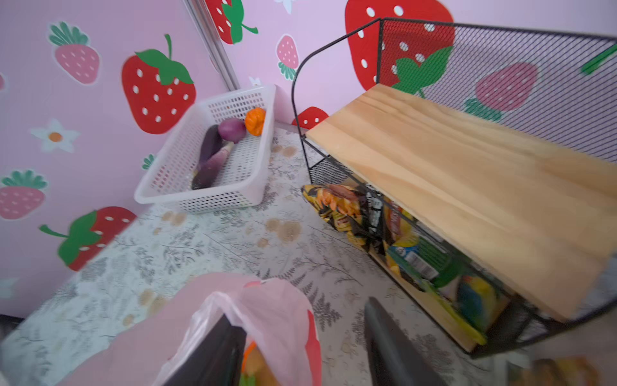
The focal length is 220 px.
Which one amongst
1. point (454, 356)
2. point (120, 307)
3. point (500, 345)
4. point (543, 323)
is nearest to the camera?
point (543, 323)

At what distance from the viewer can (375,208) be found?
30.8 centimetres

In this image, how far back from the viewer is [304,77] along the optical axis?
51.5 centimetres

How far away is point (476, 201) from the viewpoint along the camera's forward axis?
7.62 inches

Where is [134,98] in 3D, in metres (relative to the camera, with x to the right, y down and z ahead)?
(-0.407, -0.200, 0.515)

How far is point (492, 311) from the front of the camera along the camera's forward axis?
24.8 cm

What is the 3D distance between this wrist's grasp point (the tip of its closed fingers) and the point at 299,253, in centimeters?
29.6

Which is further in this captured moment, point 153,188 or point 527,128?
point 153,188

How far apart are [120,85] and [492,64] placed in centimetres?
70.5

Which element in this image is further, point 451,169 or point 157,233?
point 157,233

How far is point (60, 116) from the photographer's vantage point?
433 mm

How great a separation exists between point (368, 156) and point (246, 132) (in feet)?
1.497

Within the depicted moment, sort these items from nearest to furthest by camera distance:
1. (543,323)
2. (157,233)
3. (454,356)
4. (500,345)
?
(543,323) < (500,345) < (454,356) < (157,233)

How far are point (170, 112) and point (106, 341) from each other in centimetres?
48.9

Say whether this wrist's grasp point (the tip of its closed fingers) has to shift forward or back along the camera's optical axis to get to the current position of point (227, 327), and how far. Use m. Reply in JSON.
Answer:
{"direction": "back", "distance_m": 0.019}

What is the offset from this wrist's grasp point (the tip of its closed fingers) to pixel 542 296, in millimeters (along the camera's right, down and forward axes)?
(159, 17, 49)

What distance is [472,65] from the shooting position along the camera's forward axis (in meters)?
0.312

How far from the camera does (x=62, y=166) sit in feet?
1.497

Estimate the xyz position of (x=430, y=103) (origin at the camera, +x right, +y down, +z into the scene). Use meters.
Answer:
(0.168, -0.106, 0.289)

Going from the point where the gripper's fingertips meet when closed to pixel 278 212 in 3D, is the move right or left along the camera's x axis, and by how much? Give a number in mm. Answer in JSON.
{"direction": "left", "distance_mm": 55}

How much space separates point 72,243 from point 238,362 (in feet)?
2.219

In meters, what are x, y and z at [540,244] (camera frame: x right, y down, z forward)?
(0.178, 0.040, 0.162)

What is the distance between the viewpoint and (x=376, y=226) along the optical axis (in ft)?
0.981

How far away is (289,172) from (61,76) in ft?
1.562

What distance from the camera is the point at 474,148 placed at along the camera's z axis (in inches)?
9.00

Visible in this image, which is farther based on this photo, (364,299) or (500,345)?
(364,299)

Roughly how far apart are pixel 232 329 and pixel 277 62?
567mm
